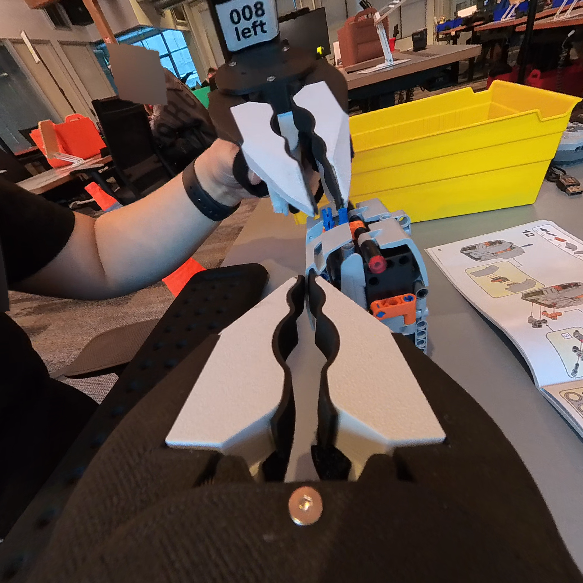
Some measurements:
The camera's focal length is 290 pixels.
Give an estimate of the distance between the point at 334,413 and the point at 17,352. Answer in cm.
about 31.1 centimeters
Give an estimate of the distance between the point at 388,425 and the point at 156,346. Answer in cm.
about 25.8 centimeters
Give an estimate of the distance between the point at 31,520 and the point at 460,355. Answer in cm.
about 28.8 centimeters
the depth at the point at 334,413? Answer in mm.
about 69 millimeters
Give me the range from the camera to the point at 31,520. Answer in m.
about 0.174 meters
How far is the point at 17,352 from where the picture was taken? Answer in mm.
about 263 millimeters
